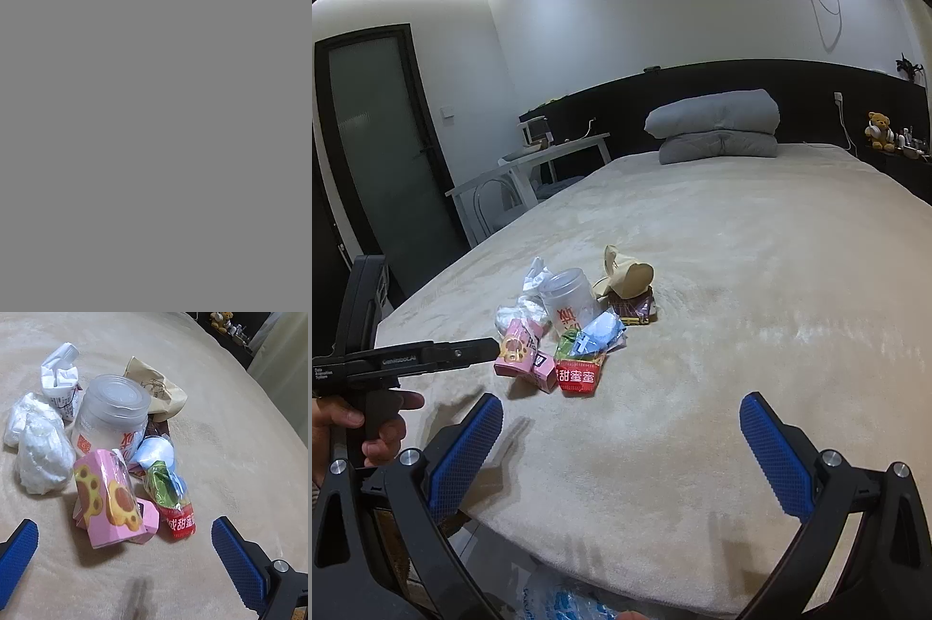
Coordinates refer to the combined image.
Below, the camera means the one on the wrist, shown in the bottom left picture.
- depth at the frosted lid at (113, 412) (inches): 7.1
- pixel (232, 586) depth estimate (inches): 8.3
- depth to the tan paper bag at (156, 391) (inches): 9.5
